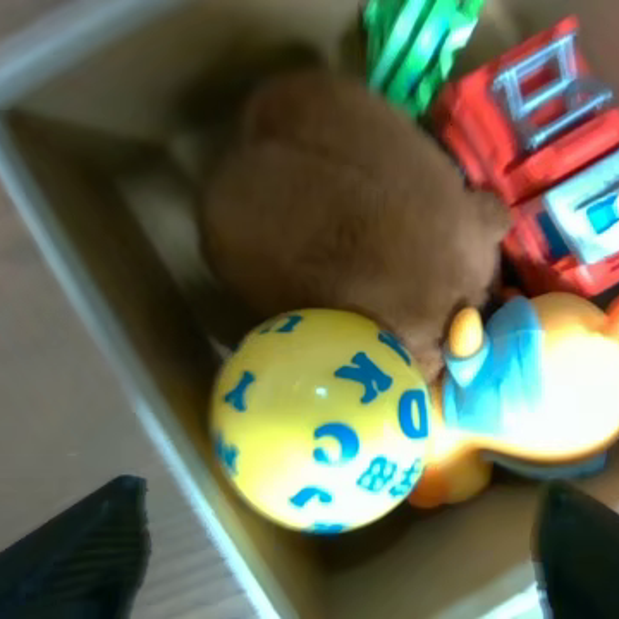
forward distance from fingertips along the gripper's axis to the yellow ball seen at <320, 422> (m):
0.042
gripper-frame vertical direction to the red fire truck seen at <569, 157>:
up
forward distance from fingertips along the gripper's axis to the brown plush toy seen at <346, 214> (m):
0.080
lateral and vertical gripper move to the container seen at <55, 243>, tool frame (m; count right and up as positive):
[-0.068, 0.027]
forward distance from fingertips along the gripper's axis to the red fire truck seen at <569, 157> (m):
0.105
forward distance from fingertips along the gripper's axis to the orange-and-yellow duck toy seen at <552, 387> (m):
0.065
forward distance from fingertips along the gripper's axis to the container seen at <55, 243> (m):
0.059
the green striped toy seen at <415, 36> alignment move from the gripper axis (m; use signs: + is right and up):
[0.028, 0.072]
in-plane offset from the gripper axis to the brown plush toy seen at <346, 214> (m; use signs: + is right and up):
[0.004, 0.028]
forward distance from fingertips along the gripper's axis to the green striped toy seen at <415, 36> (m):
0.141
